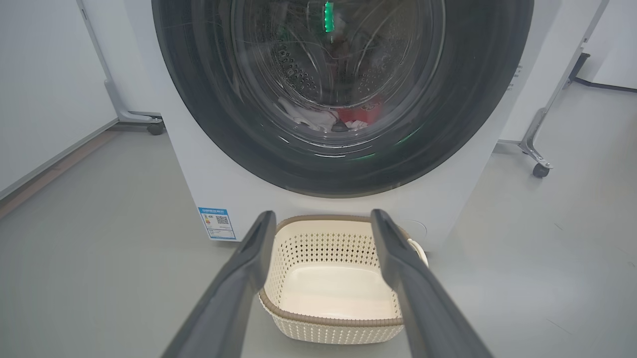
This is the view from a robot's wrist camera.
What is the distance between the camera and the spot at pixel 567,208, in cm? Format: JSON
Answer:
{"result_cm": 71.1}
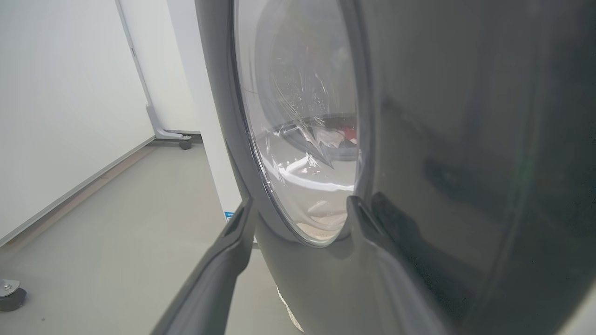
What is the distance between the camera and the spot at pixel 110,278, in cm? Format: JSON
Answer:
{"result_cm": 51.1}
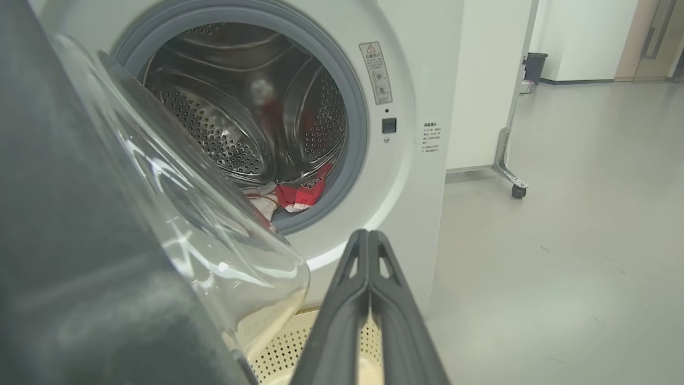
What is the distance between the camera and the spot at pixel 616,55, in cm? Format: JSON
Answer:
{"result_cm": 224.0}
